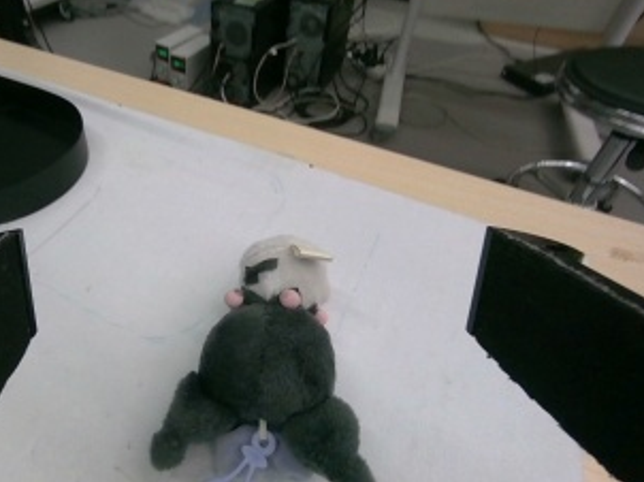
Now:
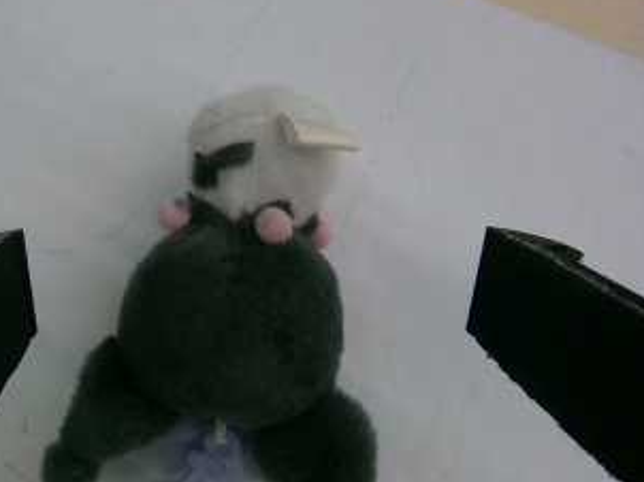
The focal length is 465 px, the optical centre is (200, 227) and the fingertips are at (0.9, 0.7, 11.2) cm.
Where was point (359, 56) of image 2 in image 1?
[342, 231]
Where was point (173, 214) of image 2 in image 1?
[234, 297]
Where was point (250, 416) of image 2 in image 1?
[280, 402]
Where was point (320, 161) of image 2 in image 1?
[315, 269]
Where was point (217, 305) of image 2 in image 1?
[260, 335]
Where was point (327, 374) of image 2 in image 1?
[324, 378]
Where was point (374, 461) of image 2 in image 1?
[358, 435]
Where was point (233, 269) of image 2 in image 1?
[269, 317]
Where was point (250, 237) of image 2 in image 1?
[277, 305]
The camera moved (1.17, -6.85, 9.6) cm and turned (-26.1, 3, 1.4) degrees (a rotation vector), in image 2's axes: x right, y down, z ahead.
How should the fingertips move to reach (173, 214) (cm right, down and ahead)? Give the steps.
In image 1: (234, 297)
Lens distortion: small
Without the rotation = (234, 297) rotated by (26.1, -3, -1.4) degrees = (209, 80)
Disparity in y = 80 - 214 = -134 px
Pixels from centre = 80 - 227 = -147 px
Depth = (focal length * move down - pixels from centre * move ahead) / disparity = (465 * (-6.85) - (-147) * 9.6) / (-134) = (-3185.25 - (-1411.2)) / (-134) = -1774.05 / (-134) = 13.2 cm
Right of the camera = (x - centre x) * depth / focal length = (173 - 200) * 13.2 / 465 = -0.8 cm
Down from the camera = (y - centre y) * depth / focal length = (214 - 227) * 13.2 / 465 = -0.4 cm
Offset = (right, down, depth) - fingertips = (-0.8, -0.4, 13.2) - (0.9, 0.7, 11.2) = (-1.7, -1.1, 2.0) cm
Is that point where the fingertips would close? no
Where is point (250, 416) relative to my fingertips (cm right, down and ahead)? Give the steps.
In image 1: (280, 402)
Lens distortion: small
Without the rotation = (280, 402) rotated by (26.1, -3, -1.4) degrees = (252, 180)
Disparity in y = 180 - 416 = -236 px
Pixels from centre = 180 - 227 = -47 px
Depth = (focal length * move down - pixels from centre * move ahead) / disparity = (465 * (-6.85) - (-47) * 9.6) / (-236) = (-3185.25 - (-451.2)) / (-236) = -2734.05 / (-236) = 11.6 cm
Right of the camera = (x - centre x) * depth / focal length = (250 - 200) * 11.6 / 465 = 1.2 cm
Down from the camera = (y - centre y) * depth / focal length = (416 - 227) * 11.6 / 465 = 4.7 cm
Offset = (right, down, depth) - fingertips = (1.2, 4.7, 11.6) - (0.9, 0.7, 11.2) = (0.3, 4.0, 0.4) cm
Is that point where the fingertips would close? no
